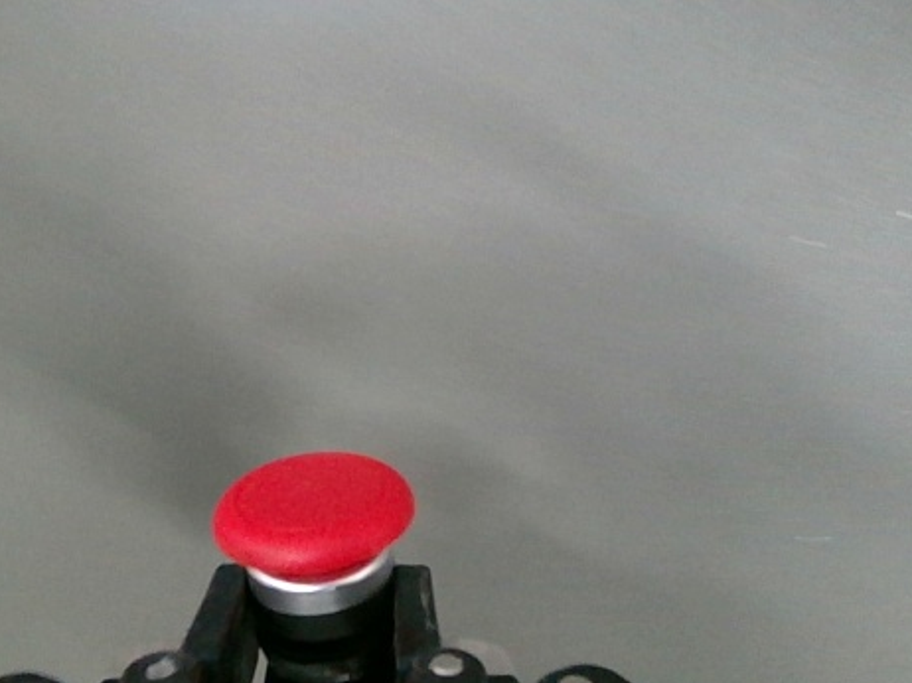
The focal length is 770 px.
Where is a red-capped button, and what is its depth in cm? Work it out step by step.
Location: (308, 518)
Edge pixels: (214, 517), (411, 517)
Apparent size = 411 - 214 = 197 px
Actual size ≈ 3.7 cm
Distance from the camera = focal length × actual size / apparent size = 770 × 3.7 / 197 = 14.5 cm
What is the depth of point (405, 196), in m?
0.207
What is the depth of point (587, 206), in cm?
20.2
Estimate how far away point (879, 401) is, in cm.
21.0
